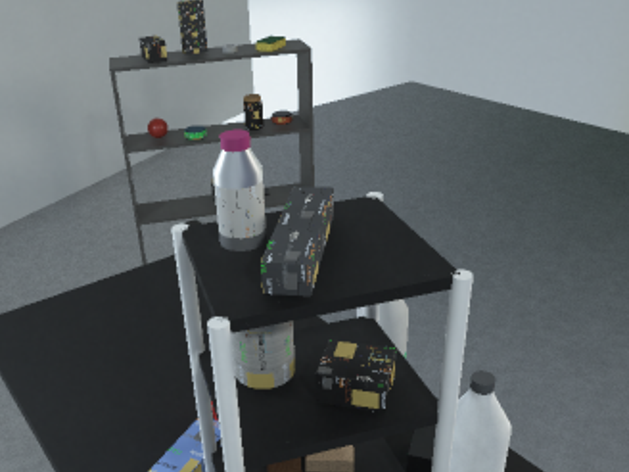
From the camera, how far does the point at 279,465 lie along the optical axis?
2.876ft

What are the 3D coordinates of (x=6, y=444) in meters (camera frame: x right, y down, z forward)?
(-1.173, 0.791, 2.437)

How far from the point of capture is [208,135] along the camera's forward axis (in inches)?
107.13

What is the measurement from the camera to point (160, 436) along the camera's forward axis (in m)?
1.215

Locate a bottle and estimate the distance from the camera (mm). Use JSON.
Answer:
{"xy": [238, 194], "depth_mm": 691}

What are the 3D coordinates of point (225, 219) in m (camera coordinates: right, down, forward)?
(-0.094, -0.016, 0.707)

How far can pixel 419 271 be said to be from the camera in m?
0.672

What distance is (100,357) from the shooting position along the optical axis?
143.9 centimetres

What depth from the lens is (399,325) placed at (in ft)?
3.732

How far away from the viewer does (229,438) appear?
2.114 ft

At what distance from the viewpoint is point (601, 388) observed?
2711 millimetres
